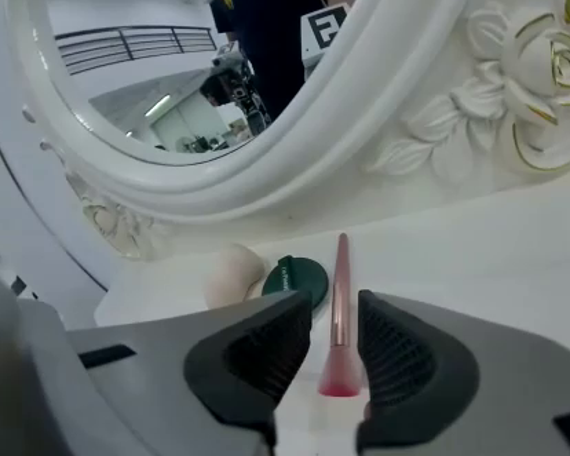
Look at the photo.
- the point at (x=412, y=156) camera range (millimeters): 114
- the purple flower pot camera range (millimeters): Can't see any purple flower pot.
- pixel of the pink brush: (x=339, y=280)
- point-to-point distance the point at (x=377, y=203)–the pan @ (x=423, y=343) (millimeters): Not in frame.
